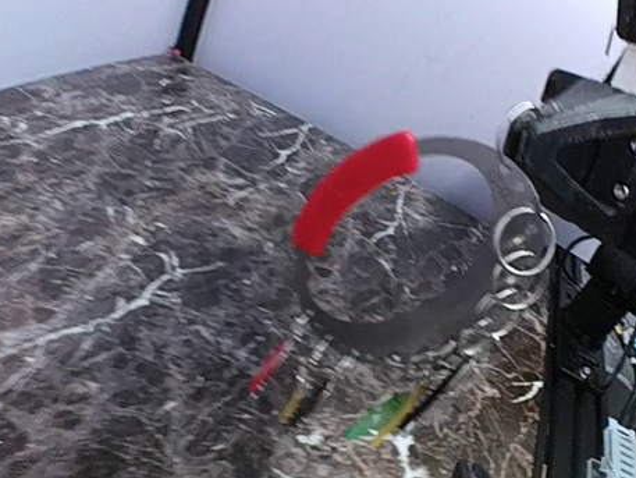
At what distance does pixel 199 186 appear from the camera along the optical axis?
48.2cm

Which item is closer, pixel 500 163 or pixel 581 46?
pixel 500 163

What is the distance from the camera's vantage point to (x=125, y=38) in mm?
690

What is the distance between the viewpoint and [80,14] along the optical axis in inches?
22.75

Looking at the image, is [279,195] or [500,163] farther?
[279,195]

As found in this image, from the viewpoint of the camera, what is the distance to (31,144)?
1.423 feet

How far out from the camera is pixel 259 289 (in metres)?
0.40

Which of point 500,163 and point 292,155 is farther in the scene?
point 292,155

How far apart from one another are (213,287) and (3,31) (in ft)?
1.47

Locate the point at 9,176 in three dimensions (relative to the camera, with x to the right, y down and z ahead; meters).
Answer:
(-0.293, -0.058, 0.386)

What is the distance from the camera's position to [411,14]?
649mm

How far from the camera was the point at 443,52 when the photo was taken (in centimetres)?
65.2

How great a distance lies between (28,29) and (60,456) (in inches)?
21.33

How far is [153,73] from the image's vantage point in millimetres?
666

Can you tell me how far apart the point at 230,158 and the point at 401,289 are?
0.813 feet

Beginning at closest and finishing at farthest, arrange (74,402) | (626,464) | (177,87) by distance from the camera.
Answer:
(74,402) < (626,464) < (177,87)

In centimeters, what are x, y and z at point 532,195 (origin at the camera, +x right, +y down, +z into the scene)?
(7.4, -1.5, 15.4)

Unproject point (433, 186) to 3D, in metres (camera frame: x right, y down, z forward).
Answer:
(0.177, -0.081, 0.716)

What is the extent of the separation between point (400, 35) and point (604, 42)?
0.30 metres

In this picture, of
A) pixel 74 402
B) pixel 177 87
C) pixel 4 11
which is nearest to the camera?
pixel 74 402

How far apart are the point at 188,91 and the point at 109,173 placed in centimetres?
25.8

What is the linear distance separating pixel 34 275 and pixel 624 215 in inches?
14.73

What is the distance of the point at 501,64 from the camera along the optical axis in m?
0.62
